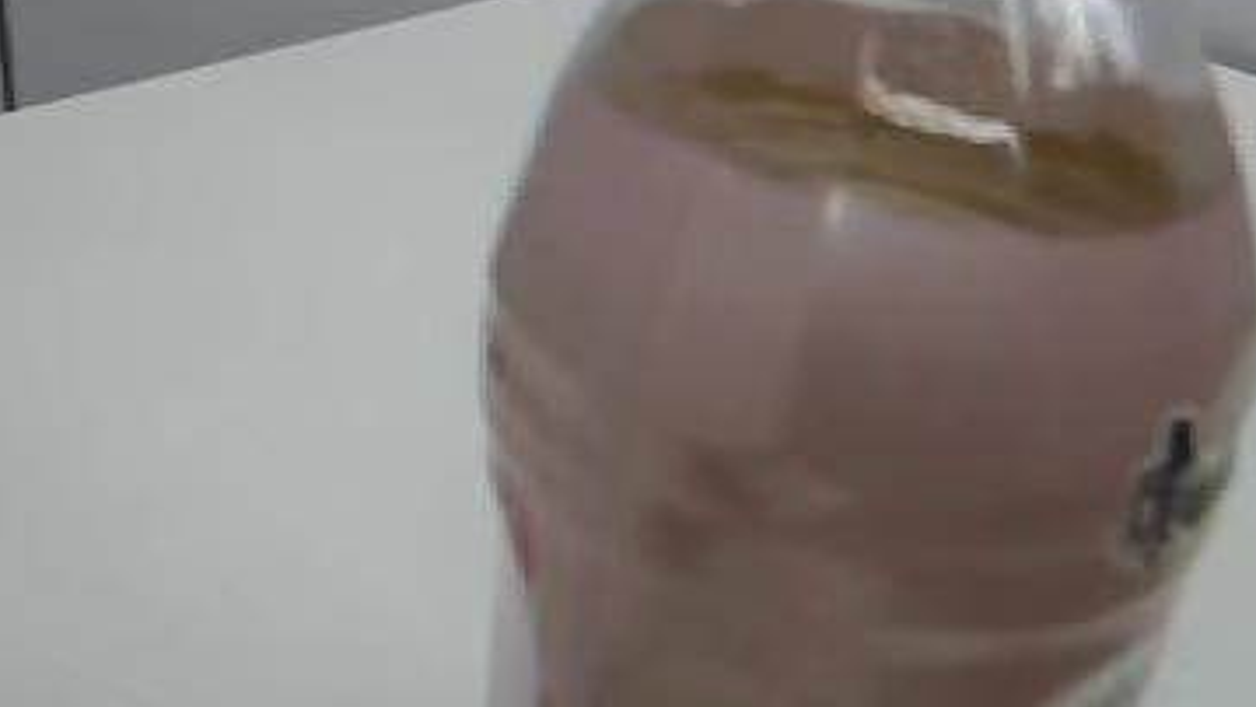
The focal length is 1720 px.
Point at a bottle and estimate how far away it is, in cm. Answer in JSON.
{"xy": [876, 320], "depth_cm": 12.0}
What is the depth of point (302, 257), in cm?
48.5
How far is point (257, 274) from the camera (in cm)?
47.3
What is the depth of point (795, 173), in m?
0.122
